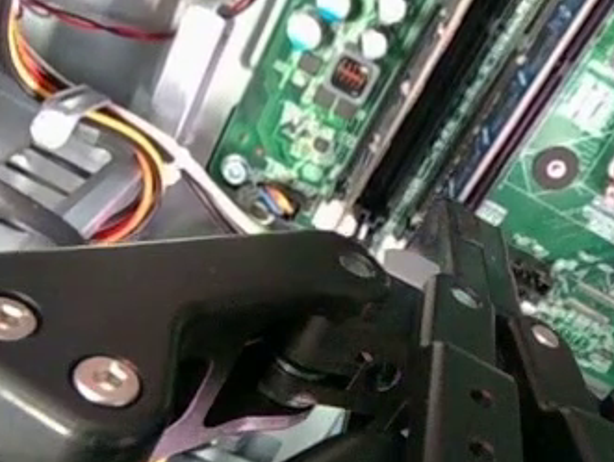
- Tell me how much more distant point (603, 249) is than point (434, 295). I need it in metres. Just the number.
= 0.08
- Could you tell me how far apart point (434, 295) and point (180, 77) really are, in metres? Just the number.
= 0.11
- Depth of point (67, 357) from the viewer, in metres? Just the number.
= 0.08
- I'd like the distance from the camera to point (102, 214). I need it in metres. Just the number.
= 0.17
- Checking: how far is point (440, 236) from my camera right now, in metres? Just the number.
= 0.16
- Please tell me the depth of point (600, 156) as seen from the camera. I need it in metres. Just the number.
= 0.19
